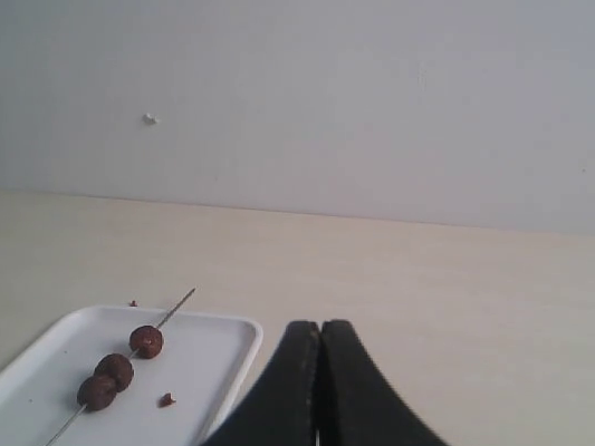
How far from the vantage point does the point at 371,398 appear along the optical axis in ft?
0.279

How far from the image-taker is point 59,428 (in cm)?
39.9

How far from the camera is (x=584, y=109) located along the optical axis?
0.584 m

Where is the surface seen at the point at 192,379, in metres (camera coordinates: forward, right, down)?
(0.439, -0.082, 0.123)

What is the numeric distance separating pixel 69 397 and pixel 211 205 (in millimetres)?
390

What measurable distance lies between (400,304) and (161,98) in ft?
1.378

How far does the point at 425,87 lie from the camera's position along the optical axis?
62.2cm

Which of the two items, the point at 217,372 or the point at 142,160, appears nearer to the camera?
the point at 217,372

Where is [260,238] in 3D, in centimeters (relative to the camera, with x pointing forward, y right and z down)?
(67.3, -4.5, 1.8)

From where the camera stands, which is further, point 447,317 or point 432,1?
point 432,1

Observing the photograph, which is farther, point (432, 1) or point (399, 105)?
point (399, 105)

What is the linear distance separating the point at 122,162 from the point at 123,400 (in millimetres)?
449

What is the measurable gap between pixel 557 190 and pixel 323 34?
1.070 ft

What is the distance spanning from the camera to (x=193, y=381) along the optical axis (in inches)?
17.19

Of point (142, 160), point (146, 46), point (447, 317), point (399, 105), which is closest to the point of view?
point (447, 317)

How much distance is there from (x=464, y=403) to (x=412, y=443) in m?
0.366

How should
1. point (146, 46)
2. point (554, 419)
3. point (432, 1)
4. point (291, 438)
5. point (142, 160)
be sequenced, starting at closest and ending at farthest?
point (291, 438) < point (554, 419) < point (432, 1) < point (146, 46) < point (142, 160)

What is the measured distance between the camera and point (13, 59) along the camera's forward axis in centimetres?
76.8

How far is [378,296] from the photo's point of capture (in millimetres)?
544

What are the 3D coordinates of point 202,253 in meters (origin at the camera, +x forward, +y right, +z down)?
(0.639, -0.109, 0.035)

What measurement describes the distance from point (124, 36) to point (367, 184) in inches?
14.22

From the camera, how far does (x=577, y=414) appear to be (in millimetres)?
393

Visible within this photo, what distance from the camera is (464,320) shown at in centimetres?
50.1
